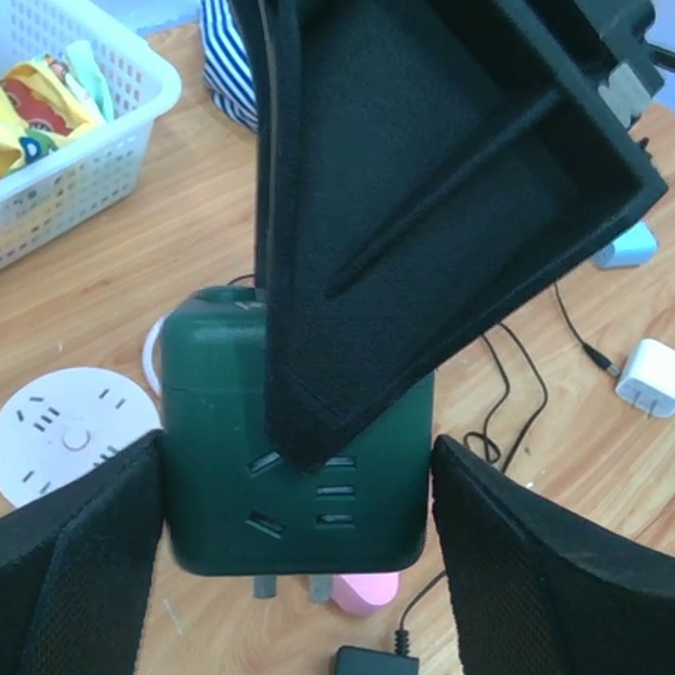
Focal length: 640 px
1. If the green charger got shoved away from the black adapter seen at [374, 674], would it move to the right from the camera's view?
no
2. Taking image rows numbered from the bottom, is the row of the green charger minus the row of the black adapter negative or positive?
positive
3. Suppose I rotate this shot 90° counterclockwise to make it portrait. Will the green charger sit lower or higher in the frame than the black adapter?
lower
4. Suppose a haze effect is added that grows stronger toward the bottom of the picture; which of the black adapter or the green charger looks hazier?
the black adapter
5. With +z pointing forward from the camera, does the green charger have the lesser z coordinate compared with the black adapter?
yes
